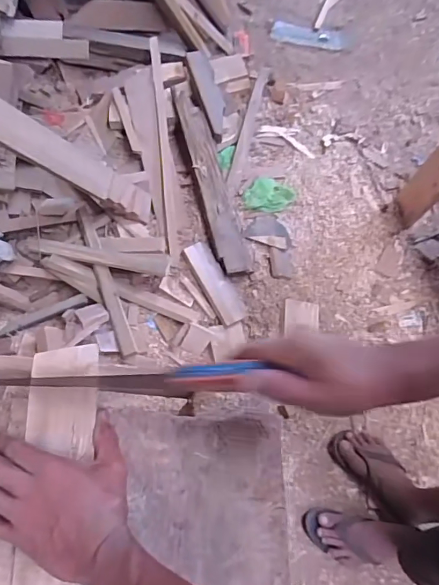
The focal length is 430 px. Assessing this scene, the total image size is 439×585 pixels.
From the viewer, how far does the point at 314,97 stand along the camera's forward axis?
68.61 inches

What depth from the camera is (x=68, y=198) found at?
1270mm

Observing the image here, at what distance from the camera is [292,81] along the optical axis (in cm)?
174.3

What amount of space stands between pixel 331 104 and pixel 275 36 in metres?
0.384

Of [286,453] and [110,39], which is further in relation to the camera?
[110,39]

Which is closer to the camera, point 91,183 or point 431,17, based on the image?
point 91,183

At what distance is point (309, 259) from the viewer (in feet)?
4.635

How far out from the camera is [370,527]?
1.135m

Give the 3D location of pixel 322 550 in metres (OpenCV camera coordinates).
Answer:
(0.242, 0.656, 1.128)

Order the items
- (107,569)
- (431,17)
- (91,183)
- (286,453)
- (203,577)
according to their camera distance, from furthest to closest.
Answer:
(431,17) → (286,453) → (91,183) → (203,577) → (107,569)

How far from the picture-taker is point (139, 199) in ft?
4.102

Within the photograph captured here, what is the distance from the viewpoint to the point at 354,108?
5.763ft

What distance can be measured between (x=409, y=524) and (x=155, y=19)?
5.854ft

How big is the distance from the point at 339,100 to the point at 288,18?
1.472ft

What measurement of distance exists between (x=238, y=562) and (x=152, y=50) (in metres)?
1.530

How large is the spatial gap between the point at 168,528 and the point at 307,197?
123.8cm

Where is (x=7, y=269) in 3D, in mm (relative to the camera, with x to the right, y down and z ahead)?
(-609, -64, 1121)

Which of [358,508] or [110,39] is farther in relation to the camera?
[110,39]

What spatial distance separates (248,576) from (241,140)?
130.9cm

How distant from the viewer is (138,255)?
3.658 feet

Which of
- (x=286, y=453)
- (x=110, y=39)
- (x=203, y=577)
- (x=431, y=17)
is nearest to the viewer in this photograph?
(x=203, y=577)

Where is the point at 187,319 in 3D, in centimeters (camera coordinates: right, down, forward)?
(-10.5, 7.8, 117.9)

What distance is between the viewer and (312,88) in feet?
5.782
